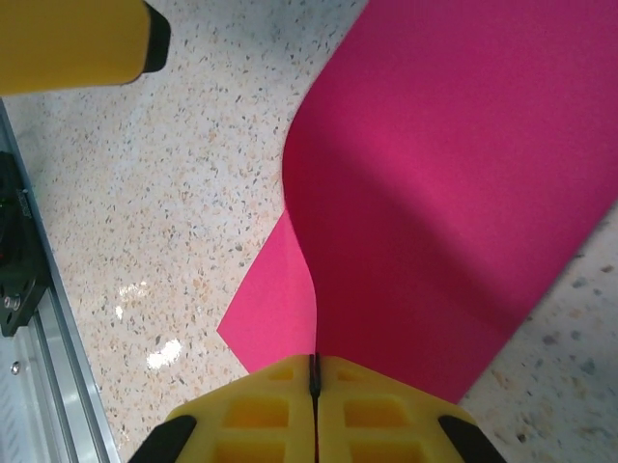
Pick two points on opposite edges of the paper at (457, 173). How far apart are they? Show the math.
Physical size ≈ 11.5 cm
Edge pixels: (297, 116), (596, 223)
Size in pixels = √((596 − 297)² + (223 − 116)²) = 318 px
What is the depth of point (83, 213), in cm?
27.5
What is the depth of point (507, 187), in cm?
11.1
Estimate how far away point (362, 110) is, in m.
0.146
